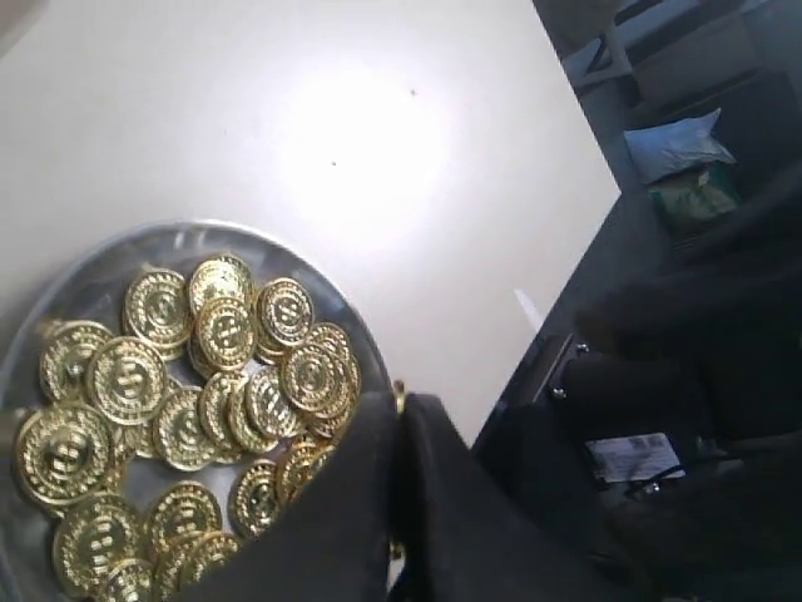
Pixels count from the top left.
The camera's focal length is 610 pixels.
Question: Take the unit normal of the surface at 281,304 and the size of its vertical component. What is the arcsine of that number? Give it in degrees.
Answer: About 85 degrees.

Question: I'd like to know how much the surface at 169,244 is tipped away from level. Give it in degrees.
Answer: About 30 degrees.

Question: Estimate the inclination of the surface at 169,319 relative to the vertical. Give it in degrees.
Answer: About 85 degrees.

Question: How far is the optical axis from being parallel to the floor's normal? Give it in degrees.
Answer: About 53 degrees.

